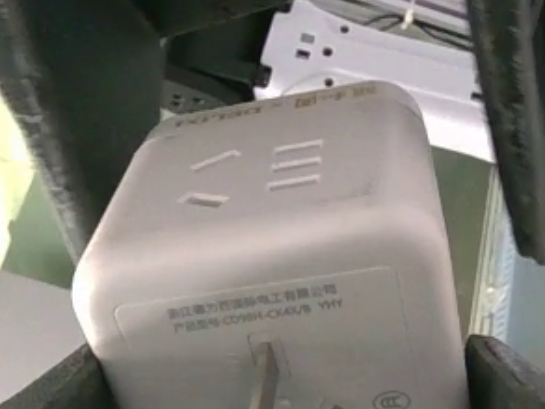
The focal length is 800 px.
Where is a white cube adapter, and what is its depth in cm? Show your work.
Position in the image: (268, 305)
Endpoints: (90, 343), (451, 278)
Span in the image = sqrt((451 - 90)^2 + (343 - 278)^2) = 367 px
Real span: about 5.5 cm
Distance = focal length * real span / span in the image = 800 * 5.5 / 367 = 12.0 cm
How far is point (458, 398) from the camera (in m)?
0.125
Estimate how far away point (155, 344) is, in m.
0.122
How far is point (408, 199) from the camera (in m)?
0.114
